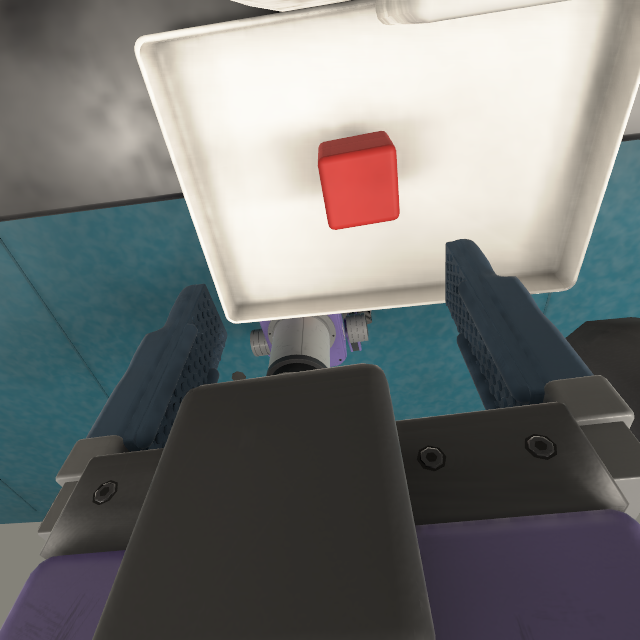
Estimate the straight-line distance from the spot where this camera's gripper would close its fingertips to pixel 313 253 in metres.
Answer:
0.228

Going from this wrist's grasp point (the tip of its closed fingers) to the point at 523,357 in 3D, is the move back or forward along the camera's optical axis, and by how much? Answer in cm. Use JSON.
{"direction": "back", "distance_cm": 6.5}

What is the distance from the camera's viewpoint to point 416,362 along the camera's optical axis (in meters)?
1.729

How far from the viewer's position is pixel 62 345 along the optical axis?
66.28 inches

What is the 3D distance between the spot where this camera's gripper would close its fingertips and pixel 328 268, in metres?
0.235

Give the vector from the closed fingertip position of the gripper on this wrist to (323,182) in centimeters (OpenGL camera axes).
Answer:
(-0.1, 8.1, -10.0)

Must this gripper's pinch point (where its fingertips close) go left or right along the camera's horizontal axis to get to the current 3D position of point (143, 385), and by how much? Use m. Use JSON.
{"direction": "left", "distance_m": 0.054}

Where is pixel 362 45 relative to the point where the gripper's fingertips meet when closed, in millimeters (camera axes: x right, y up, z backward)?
(28, 187, -120)

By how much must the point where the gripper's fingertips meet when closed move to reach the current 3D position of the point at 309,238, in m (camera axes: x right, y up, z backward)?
(-0.013, 0.067, -0.212)

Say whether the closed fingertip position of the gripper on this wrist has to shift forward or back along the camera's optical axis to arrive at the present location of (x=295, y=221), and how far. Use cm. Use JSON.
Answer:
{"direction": "forward", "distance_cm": 20.1}

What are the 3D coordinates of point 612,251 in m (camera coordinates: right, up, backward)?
(1.059, 0.248, -1.391)

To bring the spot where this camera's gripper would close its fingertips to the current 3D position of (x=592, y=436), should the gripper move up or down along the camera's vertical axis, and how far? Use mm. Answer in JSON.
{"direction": "down", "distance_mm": 34}

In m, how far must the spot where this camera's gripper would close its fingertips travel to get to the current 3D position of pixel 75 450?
0.099

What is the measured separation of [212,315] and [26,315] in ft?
6.052

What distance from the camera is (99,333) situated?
1641mm

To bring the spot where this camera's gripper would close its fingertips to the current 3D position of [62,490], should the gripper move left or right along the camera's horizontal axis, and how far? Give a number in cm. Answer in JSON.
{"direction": "left", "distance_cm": 6.2}

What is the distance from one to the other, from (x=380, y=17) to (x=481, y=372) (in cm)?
20.9

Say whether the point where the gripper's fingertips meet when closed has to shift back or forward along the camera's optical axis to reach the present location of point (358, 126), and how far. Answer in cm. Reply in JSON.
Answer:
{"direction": "forward", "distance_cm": 15.2}

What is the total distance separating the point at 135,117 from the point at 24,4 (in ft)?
0.299

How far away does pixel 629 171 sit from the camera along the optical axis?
1221 mm
